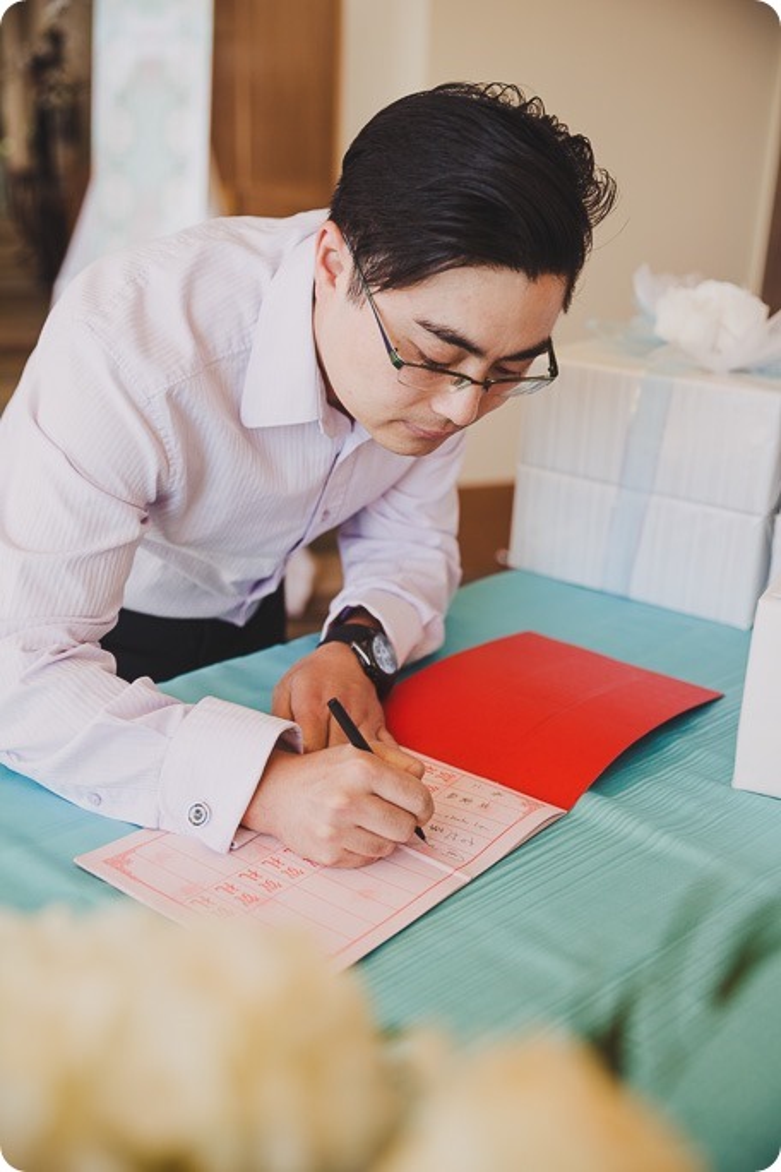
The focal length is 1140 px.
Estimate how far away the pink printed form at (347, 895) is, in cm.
86.9
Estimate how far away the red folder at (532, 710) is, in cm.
118.4
